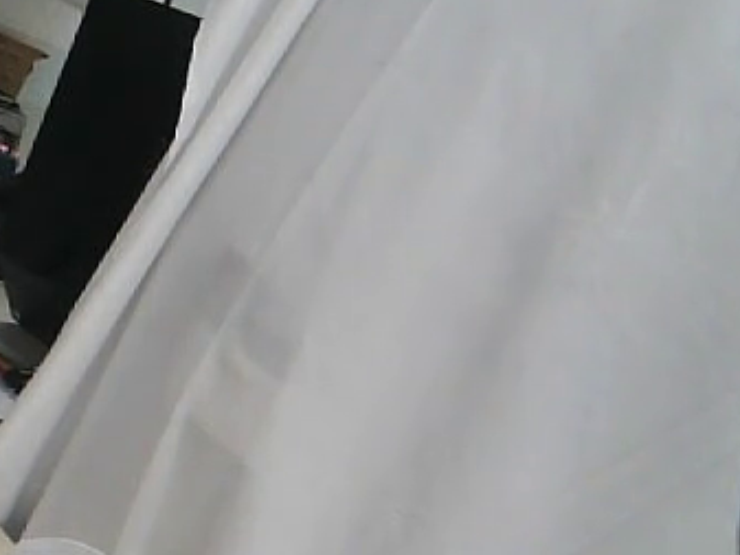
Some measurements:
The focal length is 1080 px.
the surface at (523, 415) distance to camera = 76.7 centimeters
the surface at (88, 470) camera range = 98.1 centimeters
true distance the surface at (350, 321) to the surface at (736, 428) = 27.9 centimeters
depth reading for the surface at (104, 435) = 97.1 centimeters
